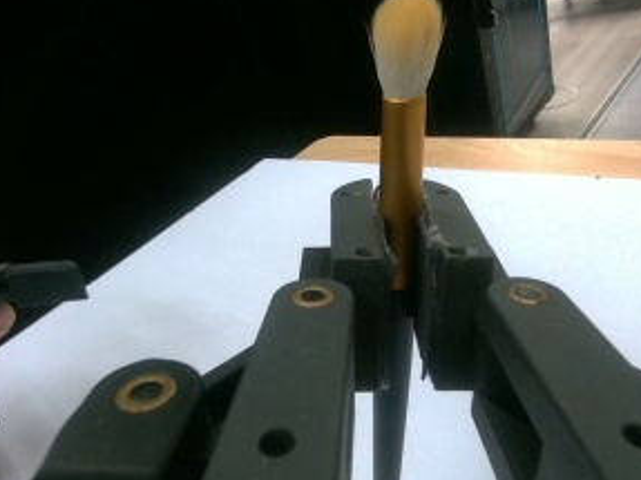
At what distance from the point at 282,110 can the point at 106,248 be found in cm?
66.4

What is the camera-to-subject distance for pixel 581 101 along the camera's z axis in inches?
78.70

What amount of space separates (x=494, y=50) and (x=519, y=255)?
4.497ft

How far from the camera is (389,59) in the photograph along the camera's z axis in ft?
0.297

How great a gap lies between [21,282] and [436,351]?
0.274 m

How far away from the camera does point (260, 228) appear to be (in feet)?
1.573

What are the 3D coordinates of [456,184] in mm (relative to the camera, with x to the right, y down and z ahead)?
(121, -50, 423)

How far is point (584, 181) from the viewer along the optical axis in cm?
36.3

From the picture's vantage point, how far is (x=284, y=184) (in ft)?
1.790

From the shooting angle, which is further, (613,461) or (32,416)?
(32,416)

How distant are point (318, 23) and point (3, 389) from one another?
128.6cm

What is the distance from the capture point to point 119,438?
5.3cm

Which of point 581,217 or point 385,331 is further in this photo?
point 581,217

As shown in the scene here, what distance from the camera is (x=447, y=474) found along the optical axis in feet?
0.722

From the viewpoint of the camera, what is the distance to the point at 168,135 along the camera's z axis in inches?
48.20

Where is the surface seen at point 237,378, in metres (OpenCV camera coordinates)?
(-0.012, 0.020, 0.072)

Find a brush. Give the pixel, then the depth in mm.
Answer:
[405, 114], 94 mm

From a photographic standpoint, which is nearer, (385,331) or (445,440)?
(385,331)
